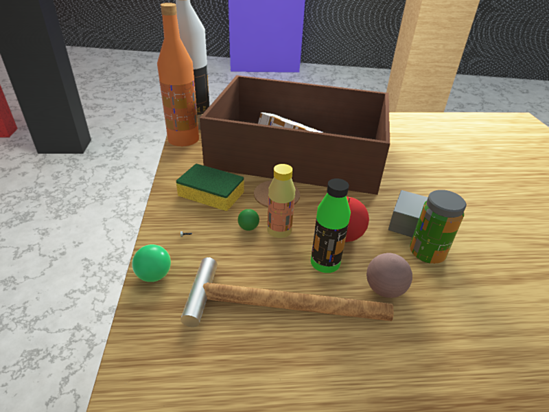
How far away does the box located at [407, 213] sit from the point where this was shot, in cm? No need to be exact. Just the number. 70
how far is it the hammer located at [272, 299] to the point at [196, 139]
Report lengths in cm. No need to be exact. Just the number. 53
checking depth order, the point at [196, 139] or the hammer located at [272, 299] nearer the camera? hammer located at [272, 299]
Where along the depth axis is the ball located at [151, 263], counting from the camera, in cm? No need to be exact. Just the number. 58
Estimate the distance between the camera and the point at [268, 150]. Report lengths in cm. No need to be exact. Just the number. 81
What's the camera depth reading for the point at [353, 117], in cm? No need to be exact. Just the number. 100
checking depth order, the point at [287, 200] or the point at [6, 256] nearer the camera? point at [287, 200]
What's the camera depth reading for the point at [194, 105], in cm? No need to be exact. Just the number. 91
